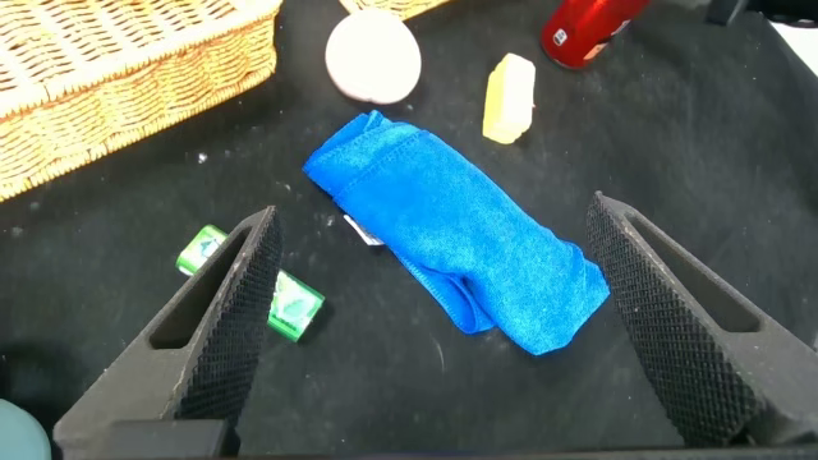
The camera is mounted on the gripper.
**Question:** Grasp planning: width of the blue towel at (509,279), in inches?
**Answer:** roughly 3.2 in

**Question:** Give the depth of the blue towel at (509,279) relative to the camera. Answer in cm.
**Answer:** roughly 24.6 cm

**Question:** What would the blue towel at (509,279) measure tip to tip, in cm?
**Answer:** roughly 19.6 cm

